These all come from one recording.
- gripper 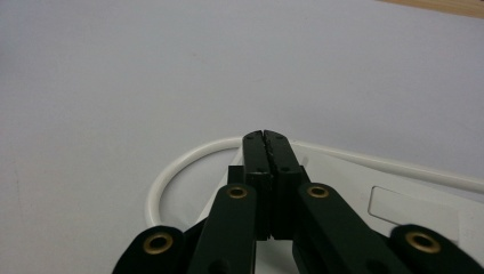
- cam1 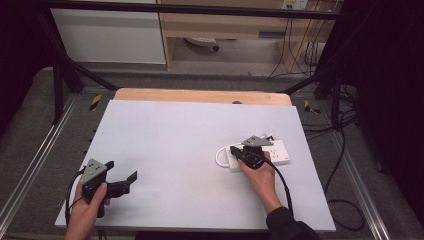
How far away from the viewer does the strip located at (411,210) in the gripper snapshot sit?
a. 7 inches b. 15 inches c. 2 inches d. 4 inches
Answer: d. 4 inches
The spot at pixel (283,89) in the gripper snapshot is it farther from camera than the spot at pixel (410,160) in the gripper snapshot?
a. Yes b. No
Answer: a. Yes
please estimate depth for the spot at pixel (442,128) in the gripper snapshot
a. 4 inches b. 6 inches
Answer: b. 6 inches
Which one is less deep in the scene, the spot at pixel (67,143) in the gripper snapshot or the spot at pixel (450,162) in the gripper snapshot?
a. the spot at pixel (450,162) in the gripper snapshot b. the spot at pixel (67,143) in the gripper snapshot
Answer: a. the spot at pixel (450,162) in the gripper snapshot
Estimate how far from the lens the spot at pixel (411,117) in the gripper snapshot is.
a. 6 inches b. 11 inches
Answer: a. 6 inches
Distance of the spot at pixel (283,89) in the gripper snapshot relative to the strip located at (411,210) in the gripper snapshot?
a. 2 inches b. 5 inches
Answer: b. 5 inches
